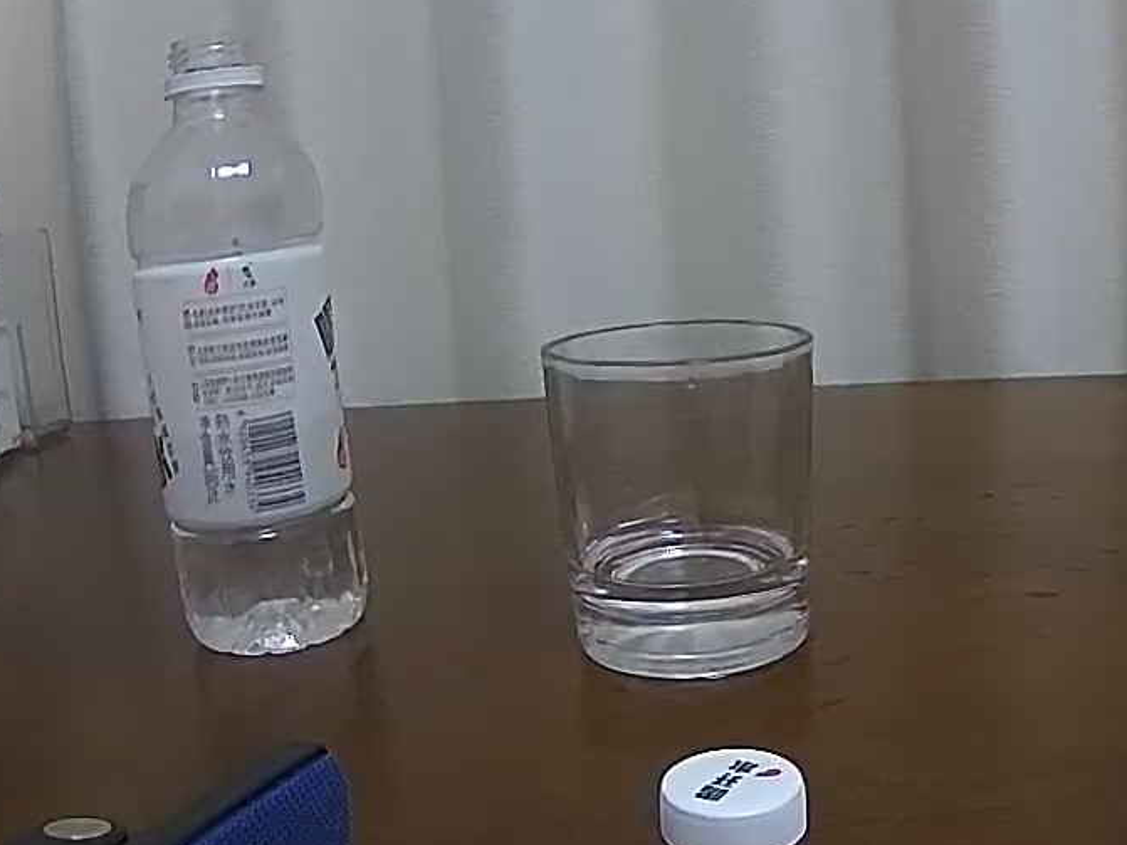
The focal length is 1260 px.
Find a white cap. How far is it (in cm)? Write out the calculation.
Pixel: (733, 803)
Endpoints: (657, 807), (808, 807)
Size in pixels = 808 − 657 = 151 px
True size ≈ 2.9 cm
Depth = focal length × true size / size in pixels = 1260 × 2.9 / 151 = 24.2 cm
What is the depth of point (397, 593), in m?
0.392
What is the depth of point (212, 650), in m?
0.346
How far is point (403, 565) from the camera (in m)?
0.418
